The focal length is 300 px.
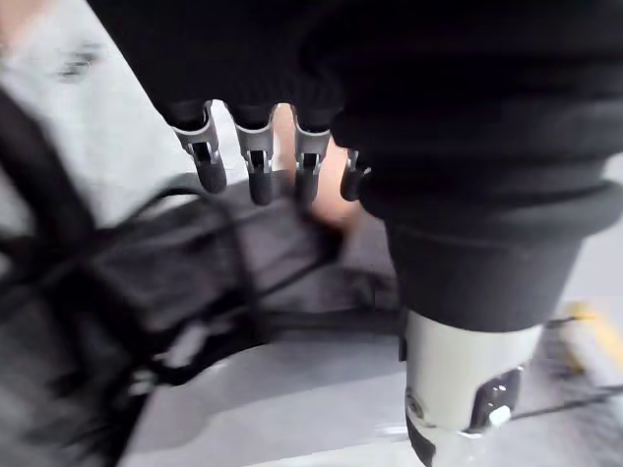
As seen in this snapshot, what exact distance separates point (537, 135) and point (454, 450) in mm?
119

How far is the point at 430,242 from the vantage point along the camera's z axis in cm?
6.7

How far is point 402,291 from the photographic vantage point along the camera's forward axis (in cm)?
8.8

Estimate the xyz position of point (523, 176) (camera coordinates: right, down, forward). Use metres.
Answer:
(0.036, -0.010, 0.051)

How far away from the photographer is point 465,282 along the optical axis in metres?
0.070

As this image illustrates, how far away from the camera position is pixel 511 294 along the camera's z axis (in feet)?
0.224

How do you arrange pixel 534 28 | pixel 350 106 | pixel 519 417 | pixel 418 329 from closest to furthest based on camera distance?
1. pixel 534 28
2. pixel 350 106
3. pixel 418 329
4. pixel 519 417

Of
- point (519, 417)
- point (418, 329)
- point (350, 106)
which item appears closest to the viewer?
point (350, 106)

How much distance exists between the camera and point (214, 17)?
48 mm

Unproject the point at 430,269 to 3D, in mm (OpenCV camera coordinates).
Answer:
(29, 9, 72)

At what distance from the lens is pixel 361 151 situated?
0.066 m

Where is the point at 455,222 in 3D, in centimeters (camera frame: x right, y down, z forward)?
(2.9, -0.2, 5.9)

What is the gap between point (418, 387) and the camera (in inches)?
4.22

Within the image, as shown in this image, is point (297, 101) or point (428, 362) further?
point (428, 362)

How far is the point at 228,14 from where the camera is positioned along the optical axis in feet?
0.210

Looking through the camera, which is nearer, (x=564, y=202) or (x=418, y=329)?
(x=564, y=202)

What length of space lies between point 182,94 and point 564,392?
0.662 m

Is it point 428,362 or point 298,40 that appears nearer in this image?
point 298,40

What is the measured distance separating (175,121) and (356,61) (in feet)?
0.211

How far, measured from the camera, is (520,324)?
0.075 meters

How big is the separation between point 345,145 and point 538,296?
2.31 inches

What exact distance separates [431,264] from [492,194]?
0.023 meters
